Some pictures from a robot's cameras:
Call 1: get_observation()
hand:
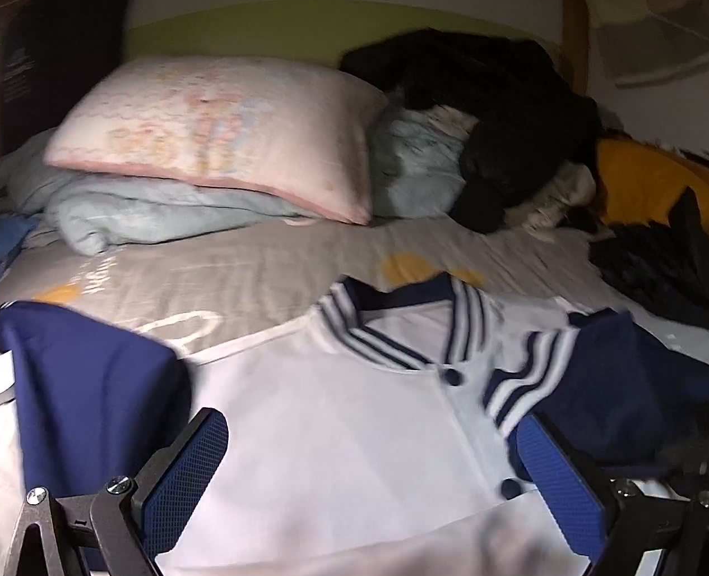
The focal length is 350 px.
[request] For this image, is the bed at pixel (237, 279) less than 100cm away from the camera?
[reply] yes
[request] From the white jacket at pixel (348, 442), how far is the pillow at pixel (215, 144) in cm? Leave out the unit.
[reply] 51.2
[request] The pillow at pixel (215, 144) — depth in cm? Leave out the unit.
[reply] 51.3
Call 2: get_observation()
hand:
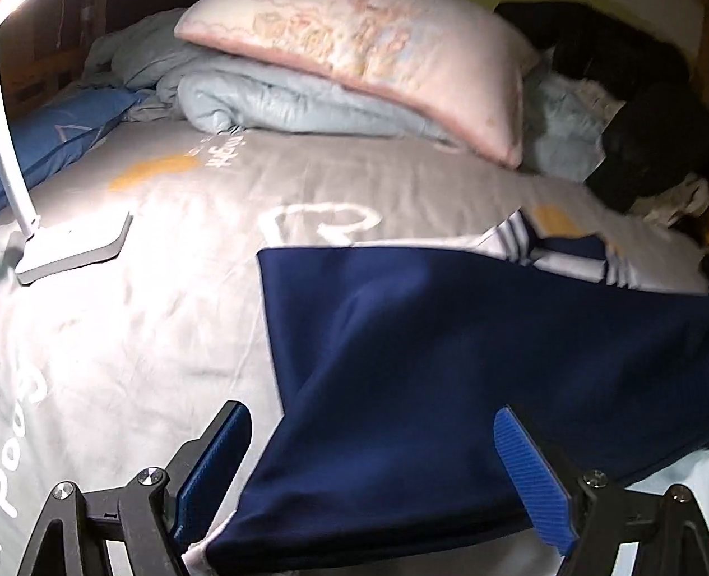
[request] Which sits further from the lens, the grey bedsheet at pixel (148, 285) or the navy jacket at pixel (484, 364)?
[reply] grey bedsheet
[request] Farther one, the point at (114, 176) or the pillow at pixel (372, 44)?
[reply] pillow at pixel (372, 44)
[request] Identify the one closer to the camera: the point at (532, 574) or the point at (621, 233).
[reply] point at (532, 574)
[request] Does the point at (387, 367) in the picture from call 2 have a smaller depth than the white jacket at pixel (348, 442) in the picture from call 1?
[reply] yes
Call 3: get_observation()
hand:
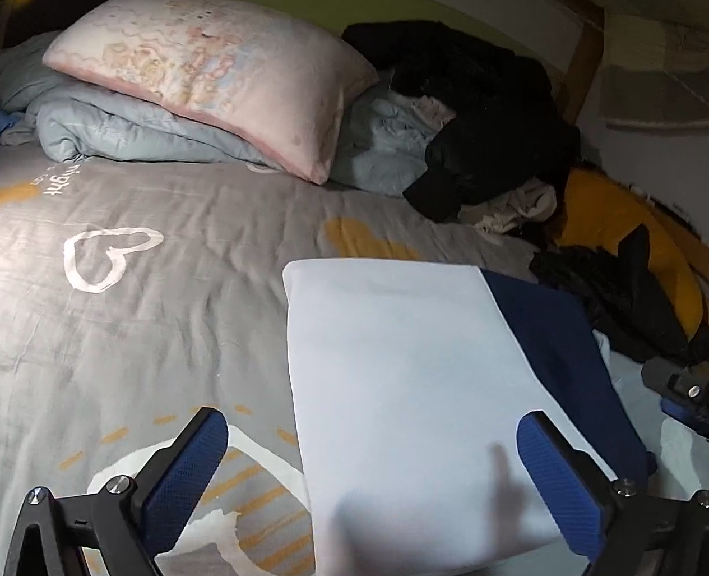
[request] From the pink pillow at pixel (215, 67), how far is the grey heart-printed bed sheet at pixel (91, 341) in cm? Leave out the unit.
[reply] 49.4
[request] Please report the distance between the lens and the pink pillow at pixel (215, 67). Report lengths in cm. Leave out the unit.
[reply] 46.6
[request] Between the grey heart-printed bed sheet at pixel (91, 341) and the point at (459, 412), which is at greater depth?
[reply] grey heart-printed bed sheet at pixel (91, 341)
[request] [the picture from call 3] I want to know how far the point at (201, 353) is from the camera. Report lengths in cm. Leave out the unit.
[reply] 22.9
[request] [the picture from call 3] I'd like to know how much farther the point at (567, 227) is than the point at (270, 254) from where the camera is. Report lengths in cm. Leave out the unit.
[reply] 42.2
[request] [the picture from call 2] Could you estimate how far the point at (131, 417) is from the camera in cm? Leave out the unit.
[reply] 15.2
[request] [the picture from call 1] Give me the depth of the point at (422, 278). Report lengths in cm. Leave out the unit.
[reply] 44.0
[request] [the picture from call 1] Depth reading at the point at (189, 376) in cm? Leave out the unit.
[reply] 26.9
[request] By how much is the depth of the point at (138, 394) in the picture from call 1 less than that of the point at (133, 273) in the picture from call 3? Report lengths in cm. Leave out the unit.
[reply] 6.4
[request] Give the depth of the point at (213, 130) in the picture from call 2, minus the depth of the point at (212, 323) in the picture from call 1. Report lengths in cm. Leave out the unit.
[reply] 15.0
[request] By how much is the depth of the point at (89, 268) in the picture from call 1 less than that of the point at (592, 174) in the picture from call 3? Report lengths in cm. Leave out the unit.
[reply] 29.8
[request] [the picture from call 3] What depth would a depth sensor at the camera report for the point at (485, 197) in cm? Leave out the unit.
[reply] 62.9
